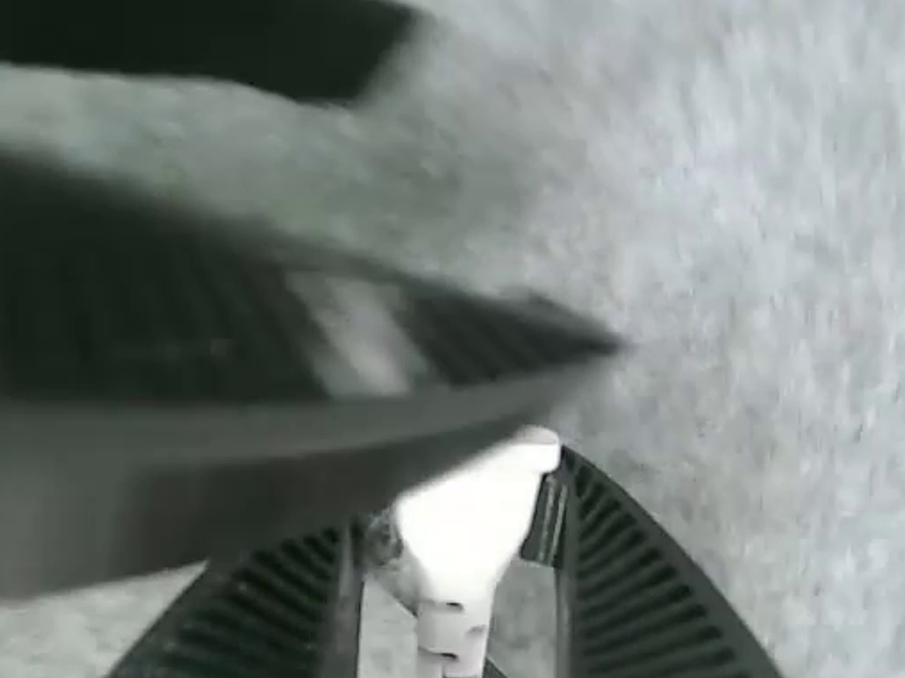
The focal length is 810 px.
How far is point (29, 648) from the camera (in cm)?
17.5
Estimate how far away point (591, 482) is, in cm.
11.9
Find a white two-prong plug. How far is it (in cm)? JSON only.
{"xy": [463, 532], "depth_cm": 11.5}
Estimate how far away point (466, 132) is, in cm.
18.9
